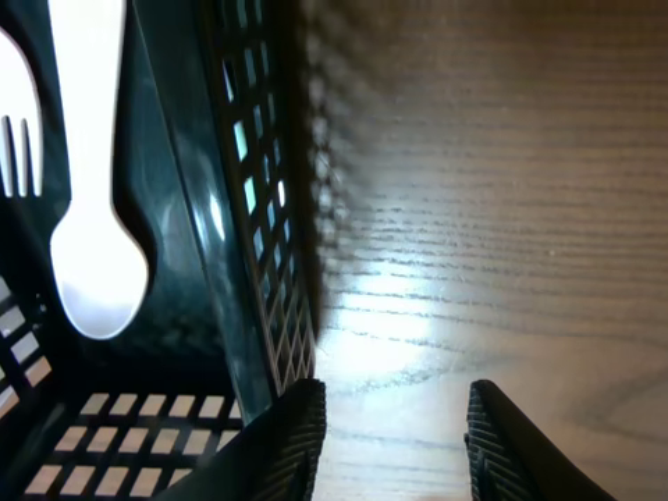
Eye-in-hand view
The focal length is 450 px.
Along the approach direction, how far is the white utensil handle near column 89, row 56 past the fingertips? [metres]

Still 0.069 metres.

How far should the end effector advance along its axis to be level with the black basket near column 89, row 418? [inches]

Around 2.5 inches to go.

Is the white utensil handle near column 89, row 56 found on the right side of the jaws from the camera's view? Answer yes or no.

No

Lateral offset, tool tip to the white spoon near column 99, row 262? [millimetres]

Just about 109 millimetres to the left.

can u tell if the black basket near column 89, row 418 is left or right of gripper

Easy: left.

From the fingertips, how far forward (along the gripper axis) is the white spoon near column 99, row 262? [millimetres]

Around 76 millimetres forward.

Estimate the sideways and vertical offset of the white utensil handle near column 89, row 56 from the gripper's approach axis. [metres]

The gripper should go 0.089 metres to the left and 0.068 metres up.

